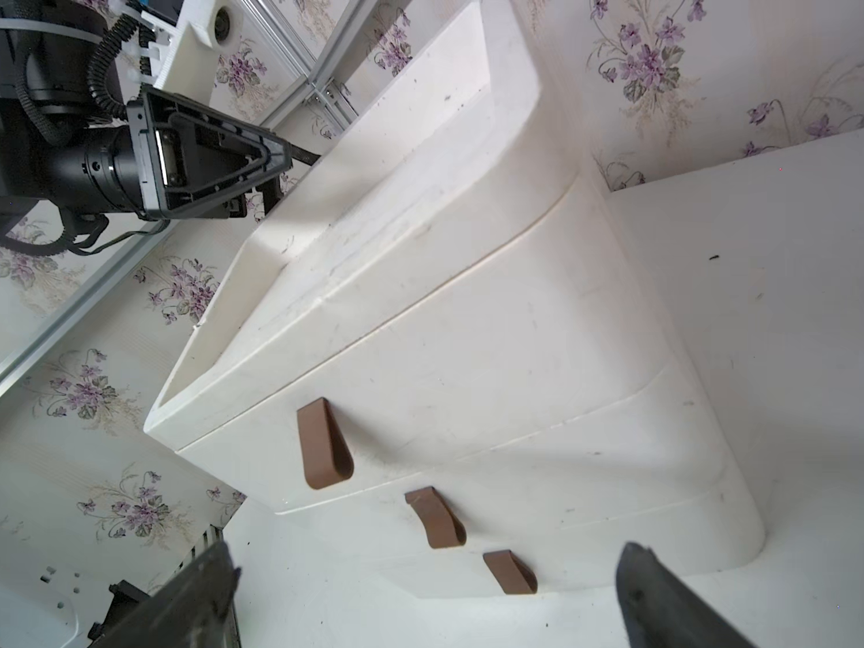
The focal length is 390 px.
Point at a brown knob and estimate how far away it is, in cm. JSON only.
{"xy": [325, 457], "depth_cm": 15.2}
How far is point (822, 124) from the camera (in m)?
0.38
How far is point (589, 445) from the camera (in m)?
0.16
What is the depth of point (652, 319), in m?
0.13
